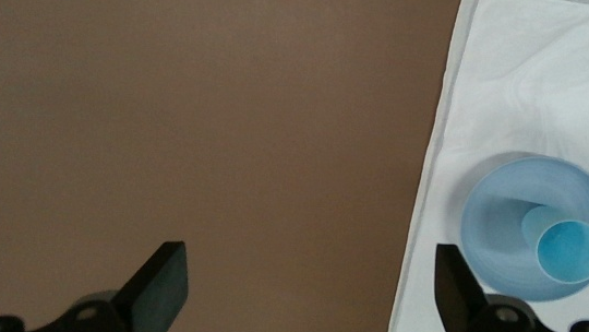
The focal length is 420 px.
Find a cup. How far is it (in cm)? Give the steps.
Pixel: (567, 246)
Opposite edges: (546, 273), (573, 220)
Apparent size = sqrt((573 - 546)^2 + (273 - 220)^2) = 59 px
Real size ≈ 7.1 cm
Depth = focal length * real size / apparent size = 420 * 7.1 / 59 = 50.5 cm
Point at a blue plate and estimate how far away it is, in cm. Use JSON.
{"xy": [500, 257], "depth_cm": 57.4}
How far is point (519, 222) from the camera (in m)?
0.569
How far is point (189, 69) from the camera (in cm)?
61.3
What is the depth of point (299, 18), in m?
0.588
